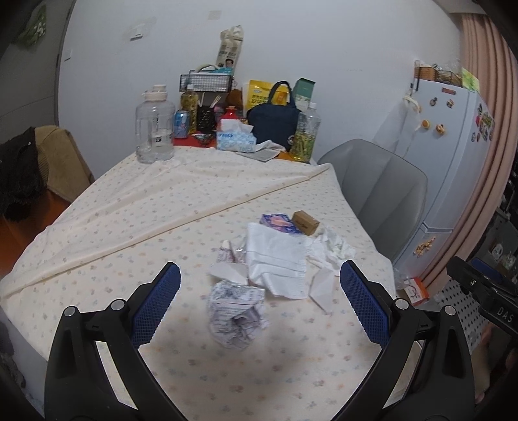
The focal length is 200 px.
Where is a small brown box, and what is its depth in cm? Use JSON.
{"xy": [305, 221], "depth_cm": 35.8}
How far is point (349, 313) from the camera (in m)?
0.233
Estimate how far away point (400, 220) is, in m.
0.537
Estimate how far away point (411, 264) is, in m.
0.999
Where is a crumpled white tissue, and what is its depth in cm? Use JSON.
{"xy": [330, 250], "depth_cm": 31.8}
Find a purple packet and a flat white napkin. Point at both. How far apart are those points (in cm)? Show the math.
Purple packet: pixel (278, 222), depth ≈ 34.9 cm
Flat white napkin: pixel (275, 256), depth ≈ 25.6 cm
Offset in the image plane ≈ 3.9 cm
Depth offset = 34.9 − 25.6 = 9.3 cm
Total distance = √(offset in the image plane² + depth offset²) = √(3.9² + 9.3²) = 10.1 cm
